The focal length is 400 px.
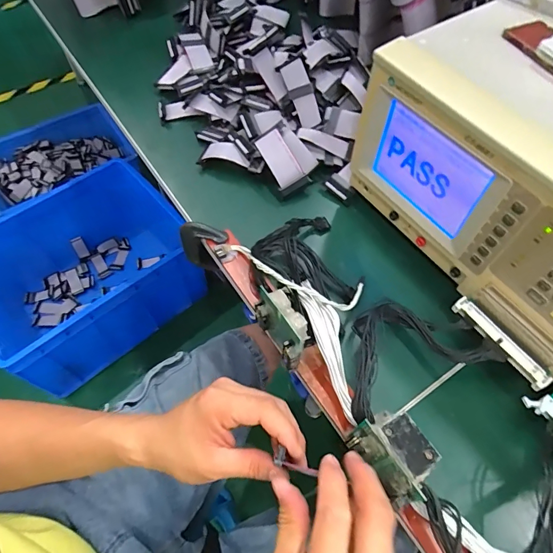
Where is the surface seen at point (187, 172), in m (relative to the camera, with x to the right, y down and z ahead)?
(-0.122, -0.142, 0.543)

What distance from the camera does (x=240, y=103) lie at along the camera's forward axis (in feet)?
1.80

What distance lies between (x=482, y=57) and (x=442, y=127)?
0.08 metres

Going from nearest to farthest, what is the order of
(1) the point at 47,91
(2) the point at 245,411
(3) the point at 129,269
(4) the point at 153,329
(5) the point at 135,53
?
(2) the point at 245,411 → (5) the point at 135,53 → (4) the point at 153,329 → (3) the point at 129,269 → (1) the point at 47,91

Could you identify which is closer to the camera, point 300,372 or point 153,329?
point 300,372

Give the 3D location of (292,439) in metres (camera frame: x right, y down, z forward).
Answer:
(0.012, 0.124, 0.302)

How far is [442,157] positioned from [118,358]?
1.09 metres

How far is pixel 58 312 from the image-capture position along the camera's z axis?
1246 mm

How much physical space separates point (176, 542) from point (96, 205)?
3.474 feet

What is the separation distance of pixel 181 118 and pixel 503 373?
530 mm

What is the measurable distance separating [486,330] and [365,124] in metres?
0.23

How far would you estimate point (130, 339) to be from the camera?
1163 millimetres

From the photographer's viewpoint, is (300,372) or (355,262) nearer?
(300,372)

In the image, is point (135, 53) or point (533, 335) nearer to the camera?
point (533, 335)

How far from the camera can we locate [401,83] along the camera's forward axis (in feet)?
1.14

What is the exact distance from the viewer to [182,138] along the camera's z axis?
571 millimetres

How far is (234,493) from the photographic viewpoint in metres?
0.96

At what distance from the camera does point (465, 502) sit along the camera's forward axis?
1.100 feet

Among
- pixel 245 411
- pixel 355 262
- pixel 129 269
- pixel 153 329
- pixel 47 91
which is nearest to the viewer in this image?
pixel 245 411

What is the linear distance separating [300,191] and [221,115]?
0.17 m

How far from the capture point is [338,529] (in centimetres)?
23.8

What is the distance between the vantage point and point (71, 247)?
131.5 centimetres

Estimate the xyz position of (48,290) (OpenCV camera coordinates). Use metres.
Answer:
(-0.739, 0.044, 1.287)
